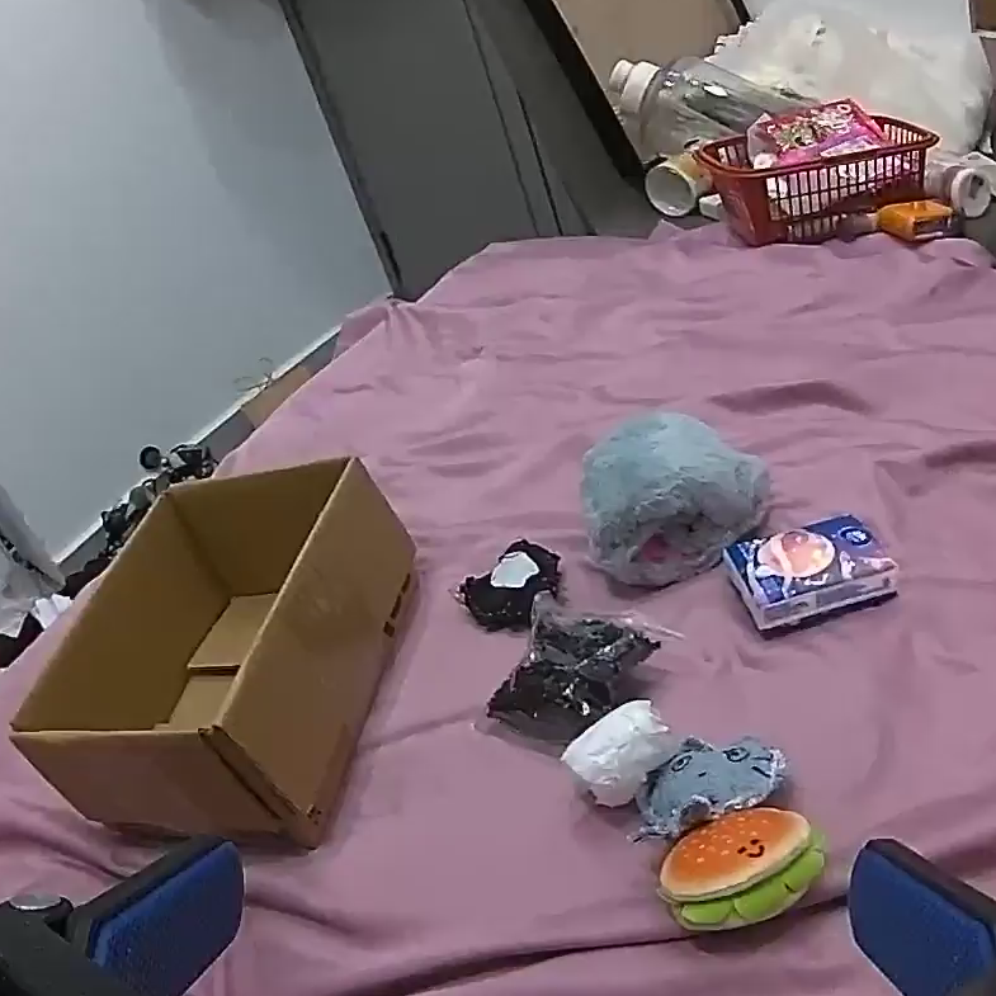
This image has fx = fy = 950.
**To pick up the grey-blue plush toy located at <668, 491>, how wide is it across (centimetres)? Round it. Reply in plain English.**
The span of the grey-blue plush toy located at <668, 491> from edge to edge is 9 cm.

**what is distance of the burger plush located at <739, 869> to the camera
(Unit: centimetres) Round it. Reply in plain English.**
As far as I can tell, the burger plush located at <739, 869> is 31 cm from the camera.

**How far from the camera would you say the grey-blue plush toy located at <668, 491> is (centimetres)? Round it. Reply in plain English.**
Seen from the camera, the grey-blue plush toy located at <668, 491> lies at a depth of 45 cm.

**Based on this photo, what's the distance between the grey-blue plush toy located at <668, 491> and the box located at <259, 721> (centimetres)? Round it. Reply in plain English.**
The direct distance between the grey-blue plush toy located at <668, 491> and the box located at <259, 721> works out to 22 cm.

